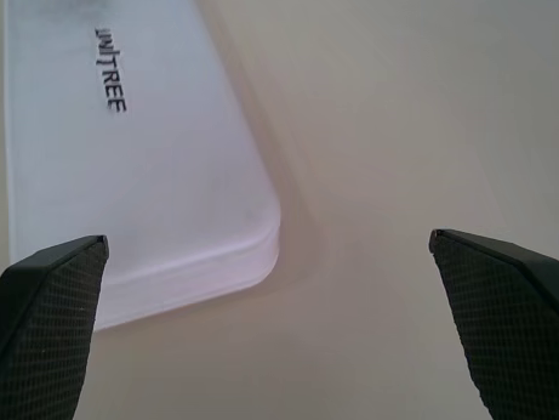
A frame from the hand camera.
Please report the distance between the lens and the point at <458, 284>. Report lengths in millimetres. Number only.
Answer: 94
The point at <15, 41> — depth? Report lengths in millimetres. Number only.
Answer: 170
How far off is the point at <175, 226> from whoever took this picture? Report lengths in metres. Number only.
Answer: 0.130
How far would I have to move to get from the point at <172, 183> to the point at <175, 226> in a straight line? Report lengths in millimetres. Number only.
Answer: 15
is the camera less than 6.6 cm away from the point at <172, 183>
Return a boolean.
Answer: False
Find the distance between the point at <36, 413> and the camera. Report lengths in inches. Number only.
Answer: 2.5
